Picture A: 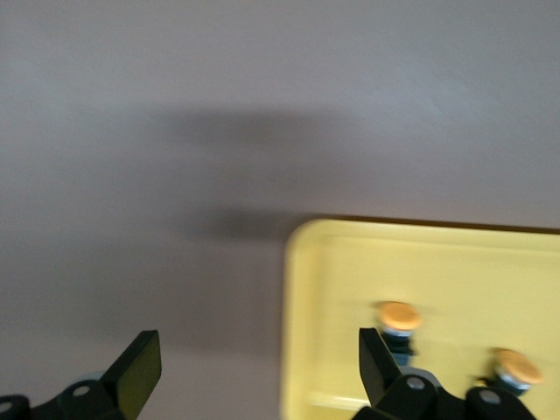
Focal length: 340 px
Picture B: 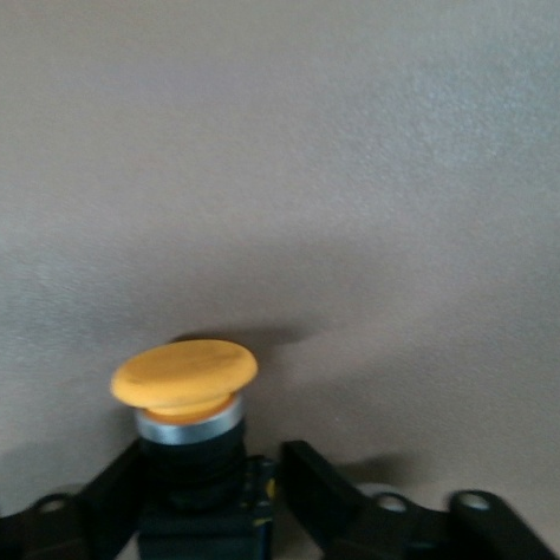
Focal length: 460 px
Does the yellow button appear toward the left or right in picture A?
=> right
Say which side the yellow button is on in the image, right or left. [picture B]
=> left
